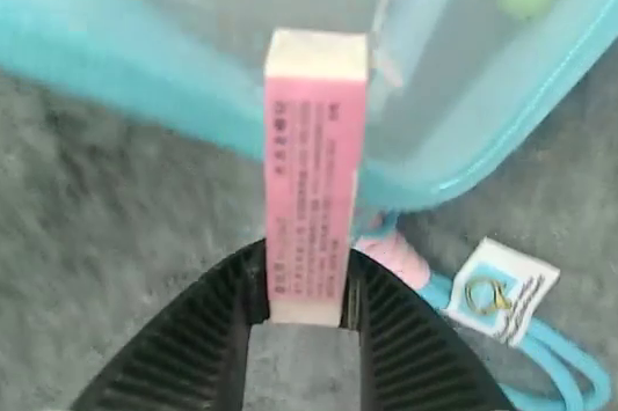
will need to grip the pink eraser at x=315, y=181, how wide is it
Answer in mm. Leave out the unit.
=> 16
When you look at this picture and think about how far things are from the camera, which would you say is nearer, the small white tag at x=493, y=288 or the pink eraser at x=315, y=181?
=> pink eraser
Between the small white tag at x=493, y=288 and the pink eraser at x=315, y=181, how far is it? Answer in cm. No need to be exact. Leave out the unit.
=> 10
